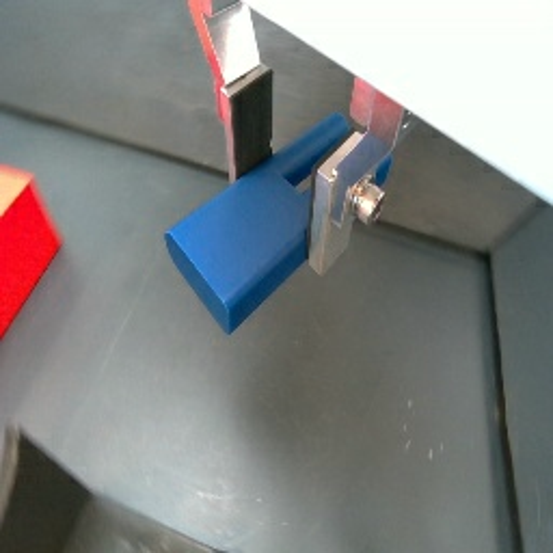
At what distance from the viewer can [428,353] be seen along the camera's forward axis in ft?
0.754

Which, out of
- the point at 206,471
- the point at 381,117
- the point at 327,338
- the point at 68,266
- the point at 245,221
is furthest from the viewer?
the point at 68,266

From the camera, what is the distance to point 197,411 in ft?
0.676

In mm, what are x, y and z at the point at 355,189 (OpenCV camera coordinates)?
(28, -22, 112)

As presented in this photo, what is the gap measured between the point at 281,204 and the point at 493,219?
0.209 m

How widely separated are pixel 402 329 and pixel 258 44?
0.208 m

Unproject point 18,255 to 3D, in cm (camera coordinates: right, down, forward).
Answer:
(-17.3, -1.0, 22.9)

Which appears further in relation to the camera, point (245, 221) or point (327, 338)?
point (327, 338)

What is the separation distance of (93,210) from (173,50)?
127 mm

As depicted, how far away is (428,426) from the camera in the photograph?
0.676ft

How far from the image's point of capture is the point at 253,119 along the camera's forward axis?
13.5cm

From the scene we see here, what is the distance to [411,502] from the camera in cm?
18.5

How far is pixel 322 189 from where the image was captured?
0.352 ft

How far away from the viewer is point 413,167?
0.267m

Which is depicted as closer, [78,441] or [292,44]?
[78,441]

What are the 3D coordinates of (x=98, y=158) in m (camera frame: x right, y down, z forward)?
(-0.163, -0.084, 0.318)

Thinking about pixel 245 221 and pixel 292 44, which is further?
pixel 292 44

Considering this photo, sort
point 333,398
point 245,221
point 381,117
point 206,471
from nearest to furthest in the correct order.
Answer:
point 381,117 → point 245,221 → point 206,471 → point 333,398

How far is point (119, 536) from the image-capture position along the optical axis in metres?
0.167

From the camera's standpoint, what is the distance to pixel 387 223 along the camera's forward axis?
10.92 inches

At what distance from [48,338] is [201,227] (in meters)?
0.166

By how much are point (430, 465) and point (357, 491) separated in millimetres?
46

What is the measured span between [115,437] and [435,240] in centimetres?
25.5
